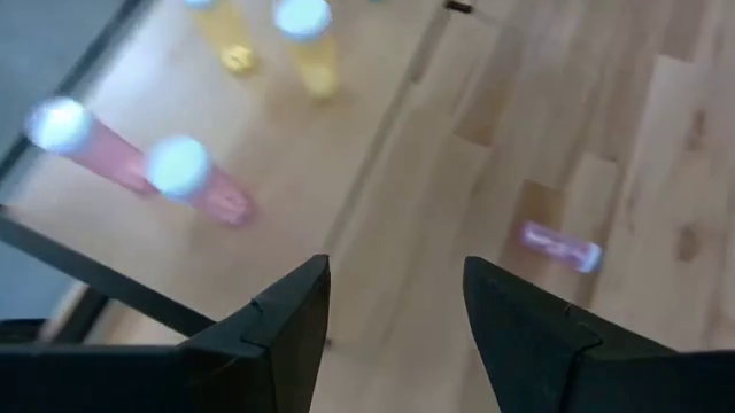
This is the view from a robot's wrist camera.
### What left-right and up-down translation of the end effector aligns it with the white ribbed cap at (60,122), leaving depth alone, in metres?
0.153 m to the left; 0.035 m up.

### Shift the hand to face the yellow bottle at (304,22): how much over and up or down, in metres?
0.042 m to the left; 0.079 m up.

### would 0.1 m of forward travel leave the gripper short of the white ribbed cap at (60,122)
No.

